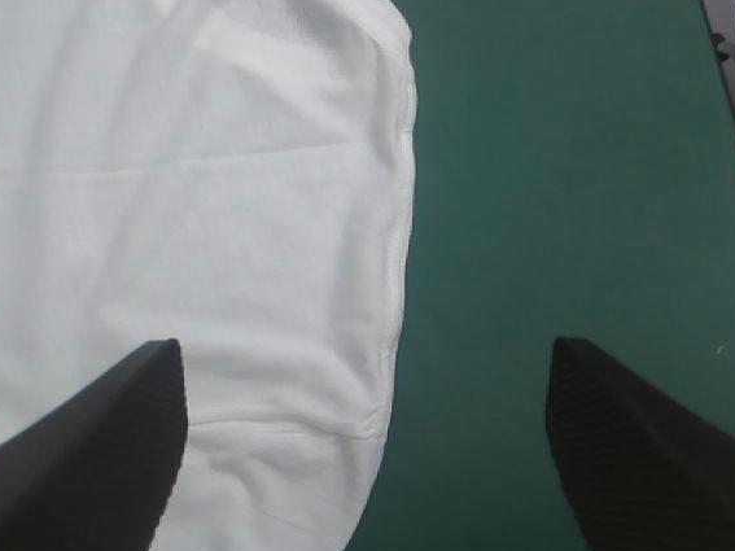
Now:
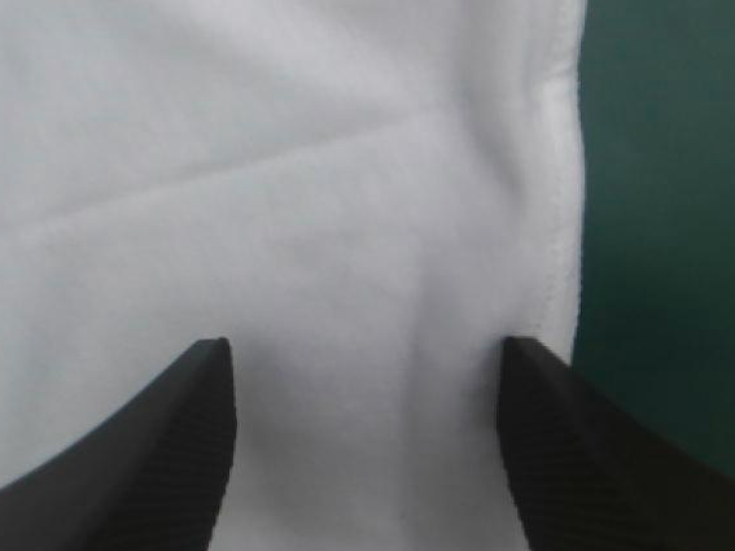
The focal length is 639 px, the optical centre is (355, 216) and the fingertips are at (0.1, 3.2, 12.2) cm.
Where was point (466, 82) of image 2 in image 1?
[374, 128]
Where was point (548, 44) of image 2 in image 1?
[403, 120]
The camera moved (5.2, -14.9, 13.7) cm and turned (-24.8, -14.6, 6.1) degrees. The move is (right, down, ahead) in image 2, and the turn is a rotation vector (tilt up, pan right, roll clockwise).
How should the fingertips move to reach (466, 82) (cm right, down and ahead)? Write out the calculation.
Same point in image 1: (374, 128)
Lens distortion: small
With the camera's turn undone = (374, 128) rotated by (24.8, 14.6, -6.1) degrees = (534, -218)
Parallax in y = -218 - 82 = -300 px
Pixels from centre = -218 - 216 = -434 px
Depth = (focal length * move down - pixels from centre * move ahead) / parallax = (639 * (-14.9) - (-434) * 13.7) / (-300) = (-9521.1 - (-5945.8)) / (-300) = -3575.3 / (-300) = 11.9 cm
Right of the camera = (x - centre x) * depth / focal length = (466 - 355) * 11.9 / 639 = 2.1 cm
Down from the camera = (y - centre y) * depth / focal length = (82 - 216) * 11.9 / 639 = -2.5 cm
Offset = (right, down, depth) - fingertips = (2.1, -2.5, 11.9) - (0.1, 3.2, 12.2) = (2.0, -5.7, -0.3) cm
Between the fingers? no
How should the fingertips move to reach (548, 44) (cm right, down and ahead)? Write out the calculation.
Same point in image 1: (403, 120)
Lens distortion: small
With the camera's turn undone = (403, 120) rotated by (24.8, 14.6, -6.1) degrees = (572, -239)
Parallax in y = -239 - 44 = -283 px
Pixels from centre = -239 - 216 = -455 px
Depth = (focal length * move down - pixels from centre * move ahead) / parallax = (639 * (-14.9) - (-455) * 13.7) / (-283) = (-9521.1 - (-6233.5)) / (-283) = -3287.6 / (-283) = 11.6 cm
Right of the camera = (x - centre x) * depth / focal length = (548 - 355) * 11.6 / 639 = 3.5 cm
Down from the camera = (y - centre y) * depth / focal length = (44 - 216) * 11.6 / 639 = -3.1 cm
Offset = (right, down, depth) - fingertips = (3.5, -3.1, 11.6) - (0.1, 3.2, 12.2) = (3.4, -6.3, -0.6) cm
Between the fingers? no
